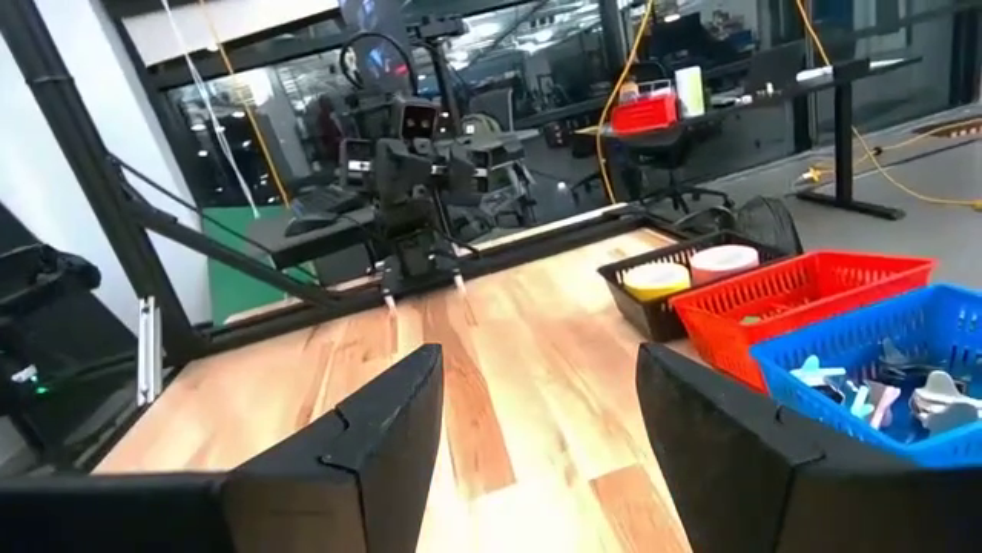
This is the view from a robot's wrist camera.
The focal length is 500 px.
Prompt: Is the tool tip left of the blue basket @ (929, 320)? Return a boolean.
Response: True

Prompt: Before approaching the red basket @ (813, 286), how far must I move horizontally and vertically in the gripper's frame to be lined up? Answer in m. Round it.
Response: Right by 0.27 m, down by 0.11 m.

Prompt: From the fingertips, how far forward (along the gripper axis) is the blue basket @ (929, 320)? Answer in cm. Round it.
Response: Approximately 21 cm.

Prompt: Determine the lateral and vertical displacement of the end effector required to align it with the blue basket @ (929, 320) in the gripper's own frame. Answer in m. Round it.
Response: Right by 0.29 m, down by 0.09 m.

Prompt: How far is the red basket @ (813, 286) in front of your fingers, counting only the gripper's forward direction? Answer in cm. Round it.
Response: Approximately 32 cm.

